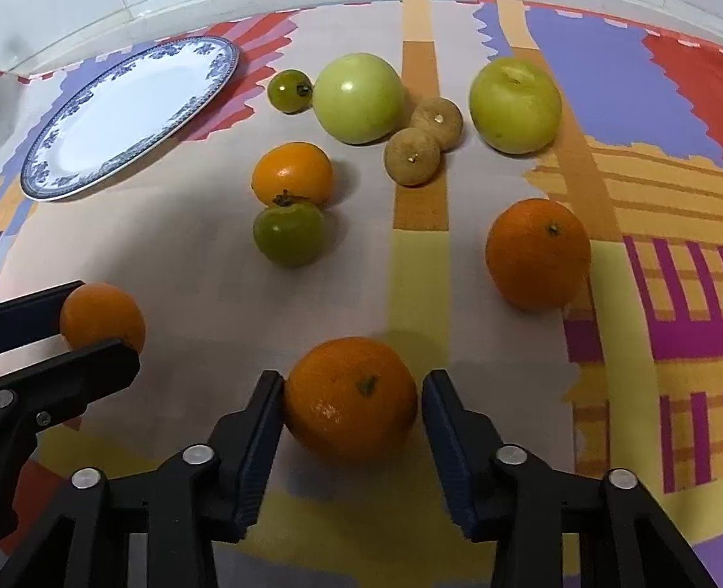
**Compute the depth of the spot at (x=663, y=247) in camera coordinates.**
15.1 centimetres.

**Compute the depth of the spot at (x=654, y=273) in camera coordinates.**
14.5 centimetres.

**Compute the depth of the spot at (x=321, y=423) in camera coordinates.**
10.1 centimetres.

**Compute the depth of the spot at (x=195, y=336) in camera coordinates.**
15.6 centimetres.

